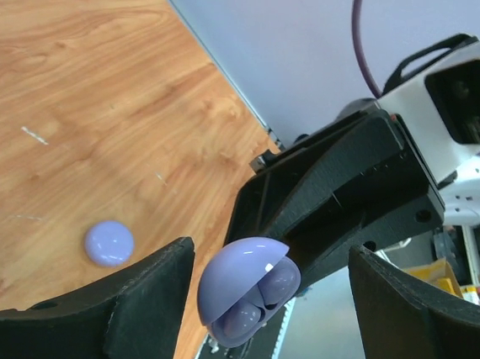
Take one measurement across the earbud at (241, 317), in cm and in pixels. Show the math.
Actual size: about 1.7 cm
Endpoints: (224, 334), (254, 305)
Apparent size = sqrt((254 - 224)^2 + (334 - 305)^2) = 42 px
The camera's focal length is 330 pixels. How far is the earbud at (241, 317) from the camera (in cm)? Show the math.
Depth = focal length * actual size / apparent size = 330 * 1.7 / 42 = 13.4 cm
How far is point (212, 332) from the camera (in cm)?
13.9
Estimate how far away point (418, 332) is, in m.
0.073
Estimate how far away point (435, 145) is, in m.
0.174
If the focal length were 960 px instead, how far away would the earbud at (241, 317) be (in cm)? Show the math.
Depth = focal length * actual size / apparent size = 960 * 1.7 / 42 = 38.9 cm
